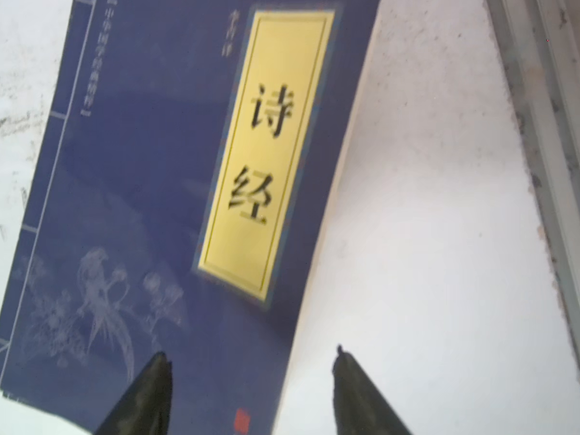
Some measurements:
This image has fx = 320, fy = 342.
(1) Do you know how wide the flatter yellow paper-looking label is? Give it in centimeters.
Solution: 2.8 centimeters
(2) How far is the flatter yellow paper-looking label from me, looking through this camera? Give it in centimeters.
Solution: 11.0 centimeters
